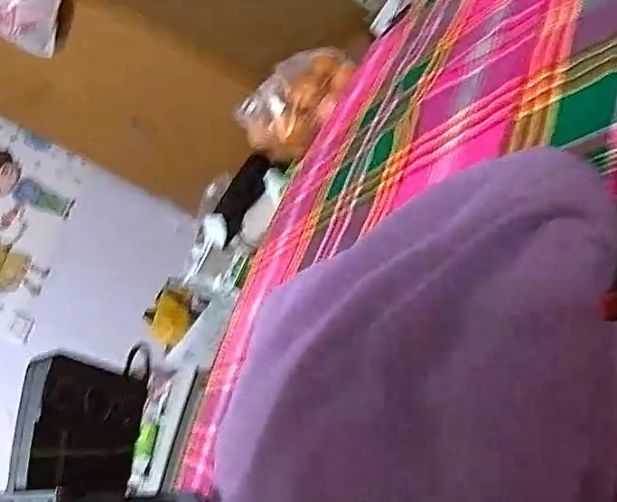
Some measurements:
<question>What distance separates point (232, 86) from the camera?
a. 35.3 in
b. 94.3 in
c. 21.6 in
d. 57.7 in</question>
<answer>d</answer>
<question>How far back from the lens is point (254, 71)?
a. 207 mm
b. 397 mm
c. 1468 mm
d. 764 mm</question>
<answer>c</answer>
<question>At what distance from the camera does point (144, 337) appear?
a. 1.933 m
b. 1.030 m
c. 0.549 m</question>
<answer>a</answer>
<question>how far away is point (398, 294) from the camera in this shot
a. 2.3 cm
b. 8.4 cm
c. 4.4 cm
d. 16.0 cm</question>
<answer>d</answer>
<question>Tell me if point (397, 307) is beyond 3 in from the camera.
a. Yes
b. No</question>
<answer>a</answer>
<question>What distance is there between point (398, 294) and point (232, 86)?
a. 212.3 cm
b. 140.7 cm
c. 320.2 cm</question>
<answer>b</answer>
